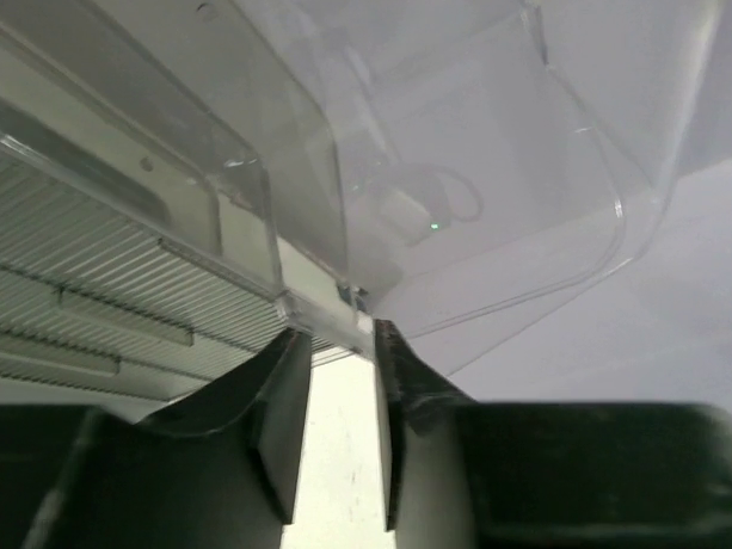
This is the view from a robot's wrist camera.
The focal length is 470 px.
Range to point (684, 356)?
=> roughly 629 millimeters
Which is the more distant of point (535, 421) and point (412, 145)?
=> point (412, 145)
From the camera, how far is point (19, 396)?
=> roughly 245 millimeters
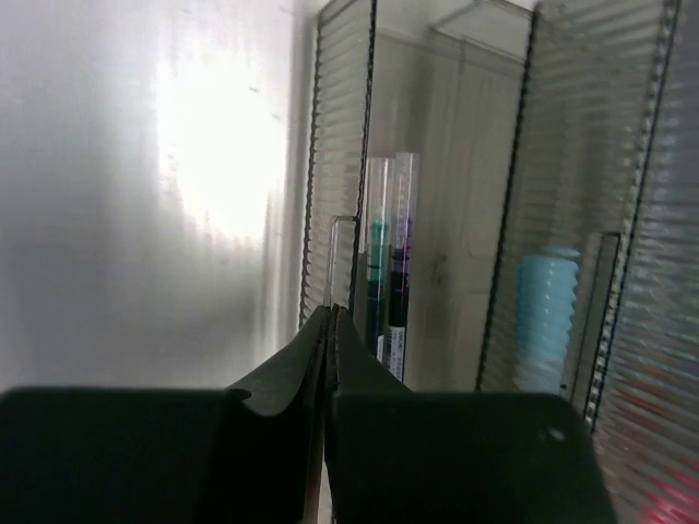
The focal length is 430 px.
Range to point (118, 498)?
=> roughly 29 millimeters
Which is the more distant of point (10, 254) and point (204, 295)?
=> point (204, 295)
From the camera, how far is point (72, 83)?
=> roughly 149 millimeters
